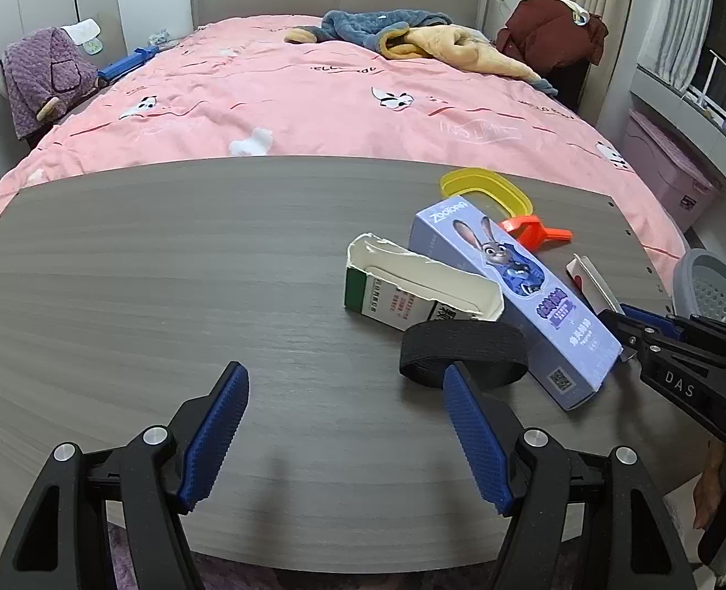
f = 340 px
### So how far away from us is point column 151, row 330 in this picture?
~17.6 centimeters

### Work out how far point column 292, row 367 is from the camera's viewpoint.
~17.2 centimeters

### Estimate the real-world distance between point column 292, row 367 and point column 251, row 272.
~7.2 centimeters

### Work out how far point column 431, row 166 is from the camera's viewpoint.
~29.4 centimeters

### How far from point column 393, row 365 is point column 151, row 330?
~14.6 centimeters

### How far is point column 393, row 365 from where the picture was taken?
~17.7 centimeters

